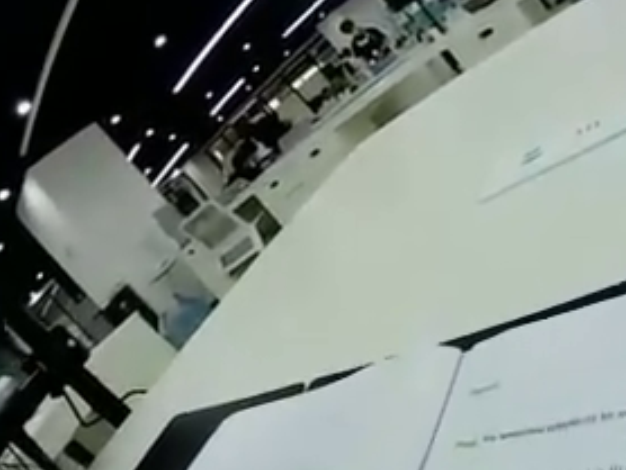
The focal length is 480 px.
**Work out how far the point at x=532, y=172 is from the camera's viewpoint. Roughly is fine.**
260 millimetres

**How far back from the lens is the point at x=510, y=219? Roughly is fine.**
233 millimetres

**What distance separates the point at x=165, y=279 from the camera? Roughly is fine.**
4068 millimetres

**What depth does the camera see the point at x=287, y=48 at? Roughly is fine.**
5687 millimetres

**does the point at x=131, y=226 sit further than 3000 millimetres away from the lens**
yes

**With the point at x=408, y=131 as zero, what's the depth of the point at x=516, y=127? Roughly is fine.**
-349 millimetres

